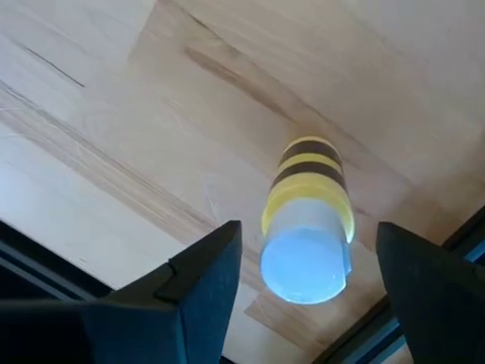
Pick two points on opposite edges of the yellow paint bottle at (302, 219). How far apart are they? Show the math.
Physical span ~ 3.2 cm
Endpoints: (261, 219), (354, 221)
Span in the image = sqrt((354 - 261)**2 + (221 - 219)**2) = 93 px
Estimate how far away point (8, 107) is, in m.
0.193
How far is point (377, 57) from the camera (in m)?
0.164
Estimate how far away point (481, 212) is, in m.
0.183
